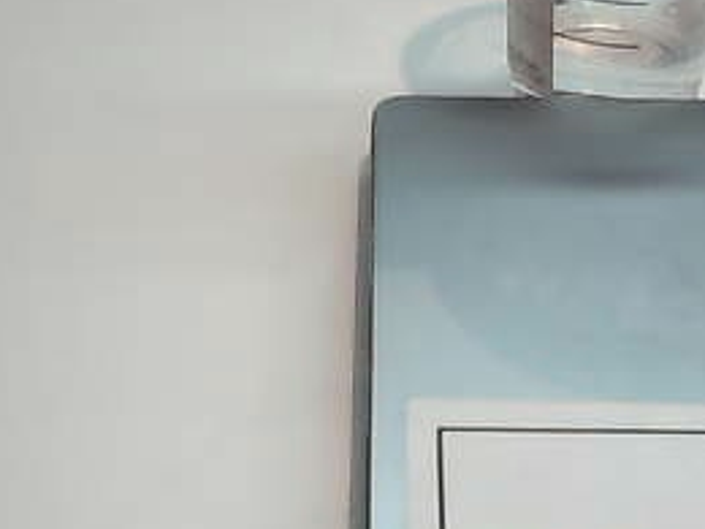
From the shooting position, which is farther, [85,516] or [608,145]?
[608,145]

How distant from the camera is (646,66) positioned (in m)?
0.368

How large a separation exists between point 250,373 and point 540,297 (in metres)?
0.073

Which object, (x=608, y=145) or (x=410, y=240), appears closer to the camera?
(x=410, y=240)

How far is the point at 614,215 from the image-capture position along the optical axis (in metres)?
0.326

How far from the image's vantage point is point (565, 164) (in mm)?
346

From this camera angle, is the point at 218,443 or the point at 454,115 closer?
the point at 218,443

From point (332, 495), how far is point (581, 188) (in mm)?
119

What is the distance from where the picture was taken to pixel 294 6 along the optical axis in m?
0.462

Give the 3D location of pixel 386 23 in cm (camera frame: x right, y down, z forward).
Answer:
(1.3, -8.9, 45.2)

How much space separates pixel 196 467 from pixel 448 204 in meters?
0.102

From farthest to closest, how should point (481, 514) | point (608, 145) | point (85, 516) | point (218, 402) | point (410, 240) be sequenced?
point (608, 145) > point (410, 240) > point (218, 402) > point (85, 516) > point (481, 514)

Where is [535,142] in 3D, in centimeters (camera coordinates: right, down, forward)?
(5.3, -3.6, 35.6)

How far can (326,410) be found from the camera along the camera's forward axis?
11.45 inches

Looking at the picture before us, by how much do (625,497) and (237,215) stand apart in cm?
15.2

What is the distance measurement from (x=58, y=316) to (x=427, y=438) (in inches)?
4.38

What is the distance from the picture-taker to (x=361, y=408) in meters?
0.282

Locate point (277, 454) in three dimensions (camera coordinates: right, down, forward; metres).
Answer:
(-0.017, 0.043, 0.280)

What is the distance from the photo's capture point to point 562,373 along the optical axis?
277 mm

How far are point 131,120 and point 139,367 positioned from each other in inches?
4.66

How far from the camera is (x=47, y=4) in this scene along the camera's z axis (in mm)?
461

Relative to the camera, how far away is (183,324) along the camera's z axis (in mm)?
316

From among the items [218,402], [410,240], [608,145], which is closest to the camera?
[218,402]
